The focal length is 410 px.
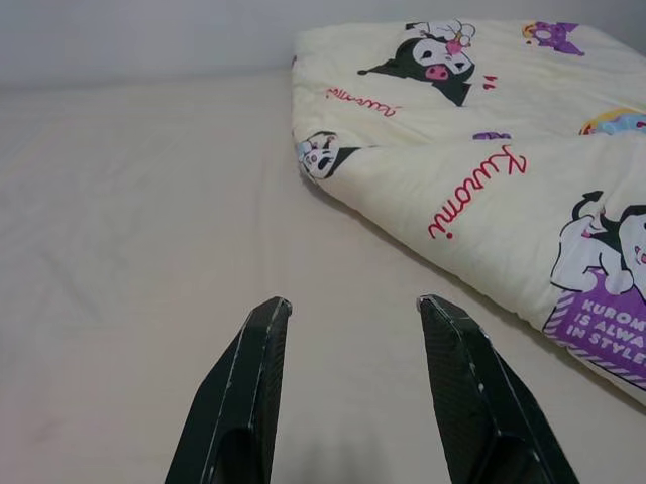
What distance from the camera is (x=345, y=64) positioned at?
0.797 m

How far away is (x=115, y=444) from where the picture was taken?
1.325 ft

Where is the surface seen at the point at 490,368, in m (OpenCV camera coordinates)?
(0.031, 0.024, 0.078)

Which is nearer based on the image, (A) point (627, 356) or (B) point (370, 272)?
(A) point (627, 356)

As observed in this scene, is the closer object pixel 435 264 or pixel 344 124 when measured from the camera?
pixel 435 264

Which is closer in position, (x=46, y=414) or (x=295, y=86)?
(x=46, y=414)

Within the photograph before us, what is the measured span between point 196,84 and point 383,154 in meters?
0.545

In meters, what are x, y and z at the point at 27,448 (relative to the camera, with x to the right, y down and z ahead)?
(-0.291, 0.200, 0.406)

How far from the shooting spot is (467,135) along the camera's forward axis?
636 millimetres

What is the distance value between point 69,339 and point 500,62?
32.24 inches

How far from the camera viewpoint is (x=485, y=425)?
7.1 cm

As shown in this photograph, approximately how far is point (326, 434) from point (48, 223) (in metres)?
0.516

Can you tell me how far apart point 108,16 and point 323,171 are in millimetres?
616

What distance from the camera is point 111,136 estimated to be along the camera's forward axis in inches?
30.95

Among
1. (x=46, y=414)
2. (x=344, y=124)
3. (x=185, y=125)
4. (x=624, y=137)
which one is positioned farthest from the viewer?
(x=185, y=125)

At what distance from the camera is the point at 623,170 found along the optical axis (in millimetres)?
470

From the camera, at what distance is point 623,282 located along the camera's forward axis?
15.20 inches

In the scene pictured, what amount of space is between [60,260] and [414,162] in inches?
19.44

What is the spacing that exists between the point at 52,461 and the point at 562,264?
532mm

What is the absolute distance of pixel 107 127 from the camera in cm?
80.4

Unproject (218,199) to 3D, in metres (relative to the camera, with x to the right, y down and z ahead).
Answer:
(-0.165, -0.068, 0.637)

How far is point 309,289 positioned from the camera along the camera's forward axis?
515mm

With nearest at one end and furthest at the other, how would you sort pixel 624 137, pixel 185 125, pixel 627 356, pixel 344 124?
pixel 627 356 < pixel 624 137 < pixel 344 124 < pixel 185 125
